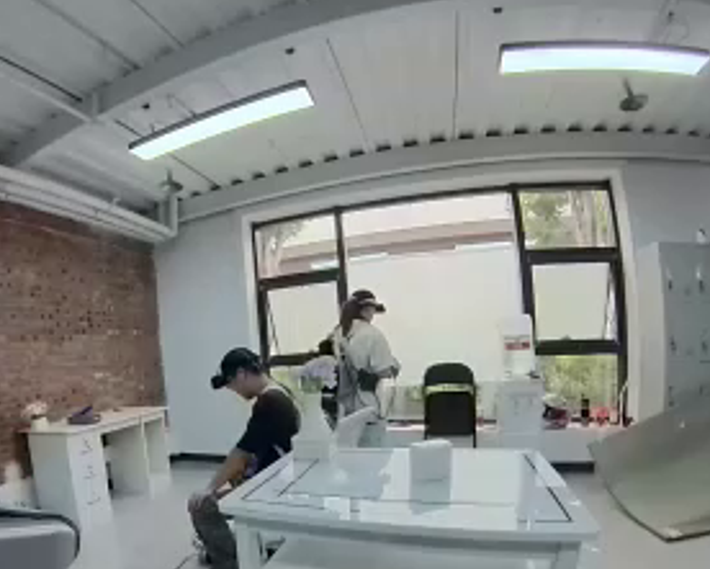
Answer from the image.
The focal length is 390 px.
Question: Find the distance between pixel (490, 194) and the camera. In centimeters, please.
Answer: 390.3 centimeters

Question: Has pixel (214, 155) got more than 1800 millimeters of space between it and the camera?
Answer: yes

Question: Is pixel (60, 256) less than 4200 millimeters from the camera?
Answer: yes

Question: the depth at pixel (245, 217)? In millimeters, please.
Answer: 4004 millimeters

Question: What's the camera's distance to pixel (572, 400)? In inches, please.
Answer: 134.7 inches

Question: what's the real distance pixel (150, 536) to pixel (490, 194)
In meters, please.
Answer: 4.065 meters

